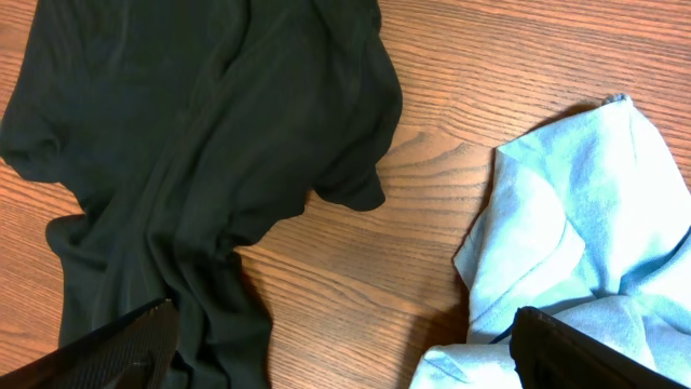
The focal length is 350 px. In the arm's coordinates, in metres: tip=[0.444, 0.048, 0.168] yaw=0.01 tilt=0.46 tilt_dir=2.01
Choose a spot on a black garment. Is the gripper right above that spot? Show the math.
Black garment: pixel (200, 107)
Going straight down, the gripper lands at: (391, 231)
Offset right in the image: about -0.133 m
Offset up in the image: about 0.088 m
Image right, in the arm's axes = (cos(yaw), sin(yaw)) = (cos(0.01), sin(0.01)) = (1.000, 0.010)
Image up, in the arm's axes = (-sin(yaw), cos(yaw)) = (-0.010, 1.000)
Move = offset right * image right + offset up * image up = -0.133 * (1.000, 0.010) + 0.088 * (-0.010, 1.000) = (-0.134, 0.087) m
Target = tip + move = (0.444, 0.048) + (-0.134, 0.087) = (0.310, 0.135) m
Distance to move = sqrt((-0.134)^2 + 0.087^2) = 0.160 m
Lined up (within 0.02 m)? 0.160 >= 0.02, so no
